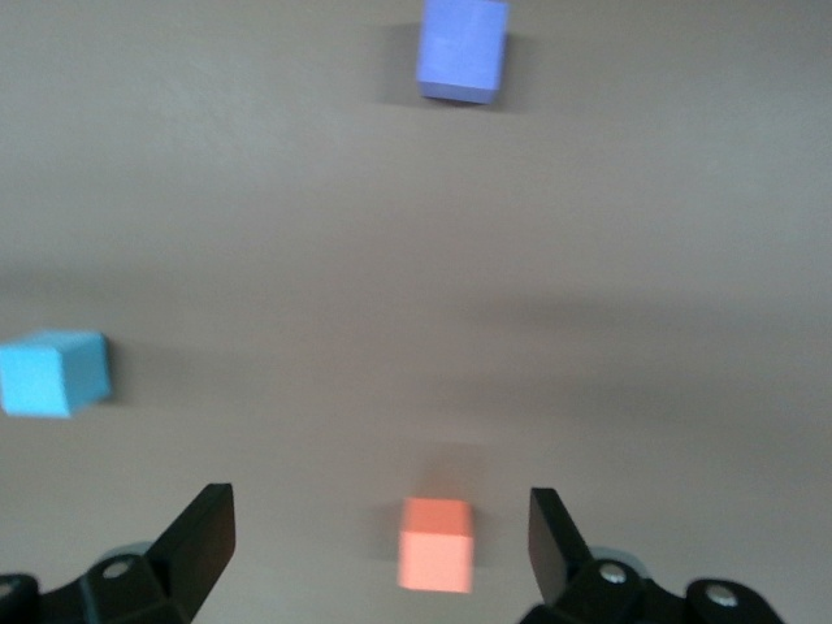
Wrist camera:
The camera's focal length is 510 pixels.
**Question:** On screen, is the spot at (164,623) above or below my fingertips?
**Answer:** below

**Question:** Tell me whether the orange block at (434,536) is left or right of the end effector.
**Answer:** right

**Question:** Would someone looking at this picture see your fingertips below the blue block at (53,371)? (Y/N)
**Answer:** Y

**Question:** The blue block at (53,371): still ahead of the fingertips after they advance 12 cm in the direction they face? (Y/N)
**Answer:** Y

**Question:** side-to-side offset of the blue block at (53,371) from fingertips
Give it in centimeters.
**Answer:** left: 31.1 cm

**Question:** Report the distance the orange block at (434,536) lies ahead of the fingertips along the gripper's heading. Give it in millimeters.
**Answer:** 292 mm

